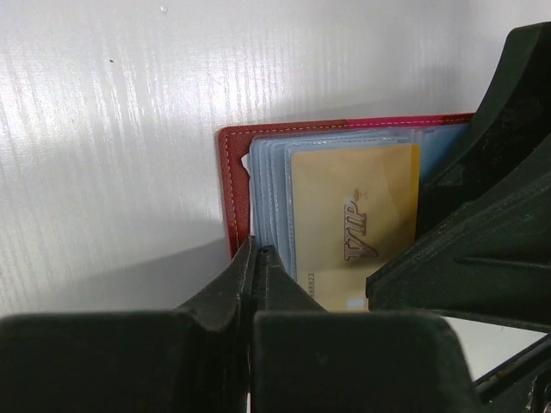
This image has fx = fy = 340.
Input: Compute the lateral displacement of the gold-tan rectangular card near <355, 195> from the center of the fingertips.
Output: Right: 3.9cm.
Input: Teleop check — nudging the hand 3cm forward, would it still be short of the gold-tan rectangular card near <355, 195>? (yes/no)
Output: No.
